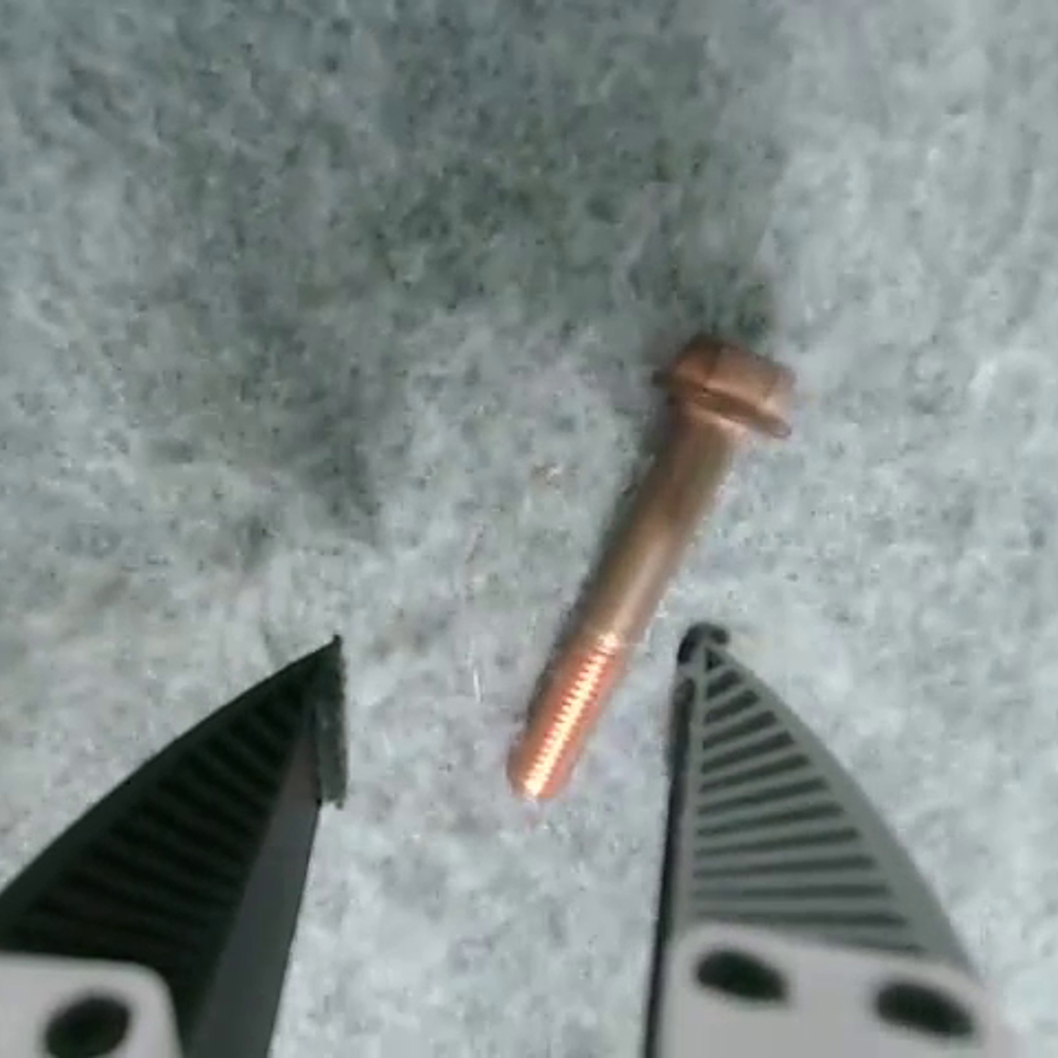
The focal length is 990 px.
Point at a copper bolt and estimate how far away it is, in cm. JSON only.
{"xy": [651, 560], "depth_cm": 14.7}
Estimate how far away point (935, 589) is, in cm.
17.3
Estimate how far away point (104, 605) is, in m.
0.135
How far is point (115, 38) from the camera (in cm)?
11.6
